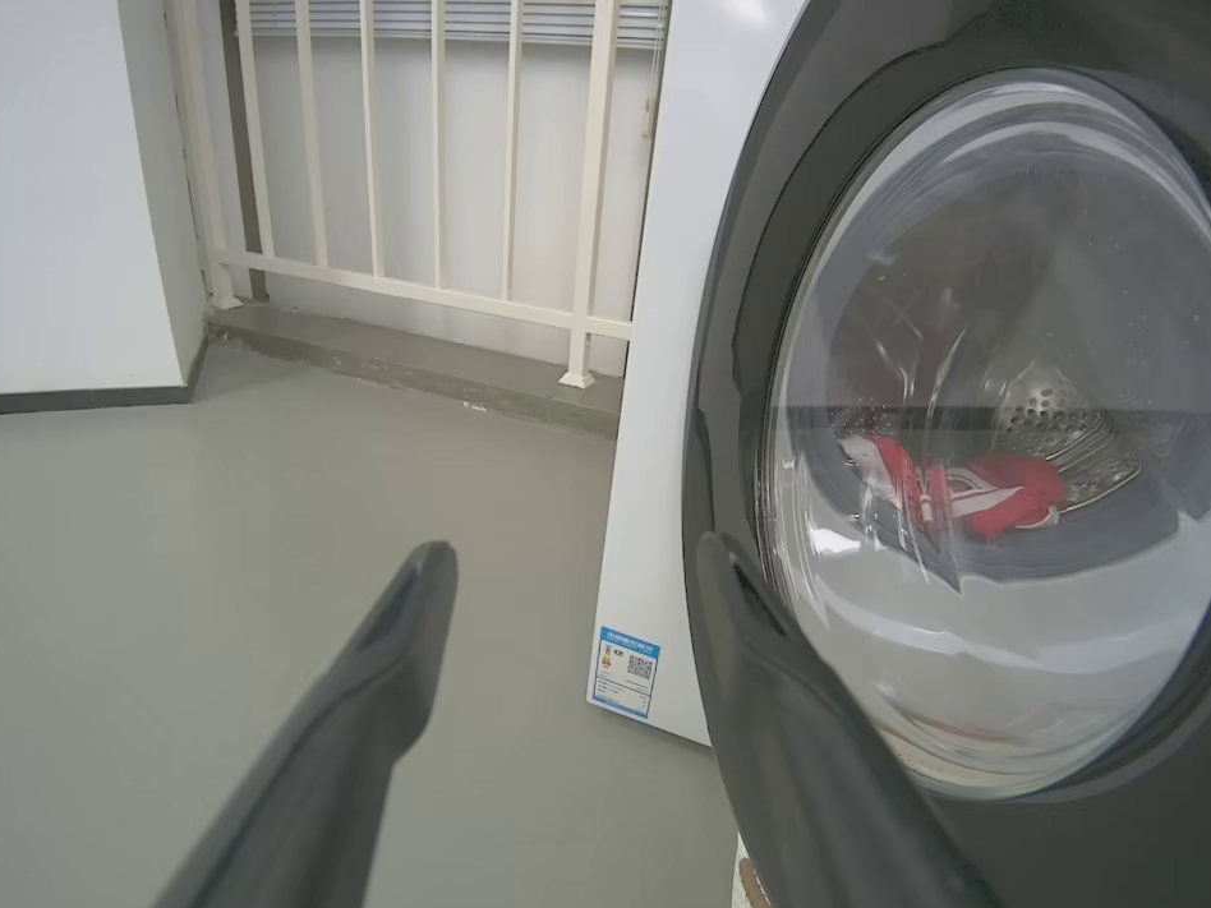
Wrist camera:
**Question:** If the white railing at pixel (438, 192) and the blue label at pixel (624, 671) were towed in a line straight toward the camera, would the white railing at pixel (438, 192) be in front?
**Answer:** no

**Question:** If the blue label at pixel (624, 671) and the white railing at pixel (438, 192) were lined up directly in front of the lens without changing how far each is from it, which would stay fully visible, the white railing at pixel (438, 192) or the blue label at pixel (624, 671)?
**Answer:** the blue label

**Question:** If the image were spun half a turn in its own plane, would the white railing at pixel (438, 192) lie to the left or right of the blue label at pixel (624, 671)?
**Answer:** right

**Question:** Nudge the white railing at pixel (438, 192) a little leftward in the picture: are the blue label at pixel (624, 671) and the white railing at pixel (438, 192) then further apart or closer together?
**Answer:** further apart

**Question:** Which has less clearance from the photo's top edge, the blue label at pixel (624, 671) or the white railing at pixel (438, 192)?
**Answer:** the white railing

